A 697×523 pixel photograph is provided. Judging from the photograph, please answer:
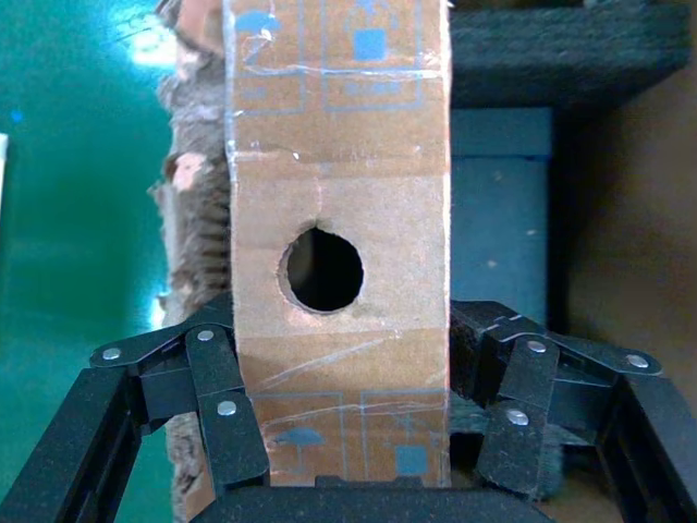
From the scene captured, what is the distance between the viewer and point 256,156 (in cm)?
11.3

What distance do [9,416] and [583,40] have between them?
55.6cm

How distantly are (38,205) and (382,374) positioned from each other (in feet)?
1.281

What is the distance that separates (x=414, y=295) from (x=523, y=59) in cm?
26.8

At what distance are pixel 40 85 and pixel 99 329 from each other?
210 millimetres

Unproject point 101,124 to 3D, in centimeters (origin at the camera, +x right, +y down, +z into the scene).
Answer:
(-20.3, -11.2, 37.7)

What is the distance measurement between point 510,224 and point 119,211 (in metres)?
0.323

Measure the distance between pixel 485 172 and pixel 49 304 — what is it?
1.274 ft

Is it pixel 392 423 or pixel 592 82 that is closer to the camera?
pixel 392 423

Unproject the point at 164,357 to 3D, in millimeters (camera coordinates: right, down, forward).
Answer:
(-47, 25, 117)

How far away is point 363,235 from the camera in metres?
0.116

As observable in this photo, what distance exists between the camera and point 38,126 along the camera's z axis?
0.379m

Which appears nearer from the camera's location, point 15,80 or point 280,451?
point 280,451

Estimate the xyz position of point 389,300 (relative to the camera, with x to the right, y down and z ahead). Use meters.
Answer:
(0.010, 0.010, 0.117)

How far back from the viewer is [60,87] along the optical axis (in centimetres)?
37.5

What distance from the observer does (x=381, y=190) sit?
11.5cm

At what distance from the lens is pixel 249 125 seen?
112mm

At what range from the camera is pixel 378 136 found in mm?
113

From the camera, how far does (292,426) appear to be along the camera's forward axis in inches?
4.73

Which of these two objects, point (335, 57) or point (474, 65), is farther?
point (474, 65)

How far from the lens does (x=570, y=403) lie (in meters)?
0.115
